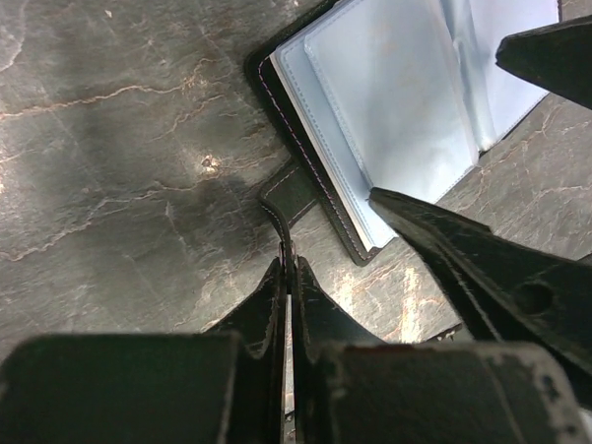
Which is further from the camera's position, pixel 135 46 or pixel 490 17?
pixel 490 17

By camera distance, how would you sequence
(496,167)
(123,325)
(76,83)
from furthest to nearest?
(496,167), (123,325), (76,83)

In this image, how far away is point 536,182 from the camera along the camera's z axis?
236mm

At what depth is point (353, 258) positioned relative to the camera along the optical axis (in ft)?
0.573

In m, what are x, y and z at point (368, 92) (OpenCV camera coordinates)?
(0.027, -0.048, 0.142)

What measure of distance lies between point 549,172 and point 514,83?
0.088 meters

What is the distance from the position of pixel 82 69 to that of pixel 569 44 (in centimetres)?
15.9

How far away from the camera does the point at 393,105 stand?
149mm

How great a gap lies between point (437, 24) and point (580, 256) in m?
0.254

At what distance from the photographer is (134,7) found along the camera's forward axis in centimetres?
10.5

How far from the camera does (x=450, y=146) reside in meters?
0.173

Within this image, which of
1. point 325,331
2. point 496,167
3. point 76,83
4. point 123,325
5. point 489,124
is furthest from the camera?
point 496,167

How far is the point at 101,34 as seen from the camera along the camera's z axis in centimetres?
10.3

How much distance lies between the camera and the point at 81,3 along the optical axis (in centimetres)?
9.9

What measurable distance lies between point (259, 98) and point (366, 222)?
2.71 inches

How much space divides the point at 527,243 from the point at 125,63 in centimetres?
25.7

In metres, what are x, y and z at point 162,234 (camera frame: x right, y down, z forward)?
(-0.045, 0.004, 0.131)

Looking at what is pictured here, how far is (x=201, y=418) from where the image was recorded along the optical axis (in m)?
0.030

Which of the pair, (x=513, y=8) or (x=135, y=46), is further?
(x=513, y=8)

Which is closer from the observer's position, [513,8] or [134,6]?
[134,6]

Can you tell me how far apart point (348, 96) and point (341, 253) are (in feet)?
0.227

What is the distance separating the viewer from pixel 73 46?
0.101 metres

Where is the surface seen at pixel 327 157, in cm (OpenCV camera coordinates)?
(1.2, -2.4, 14.4)
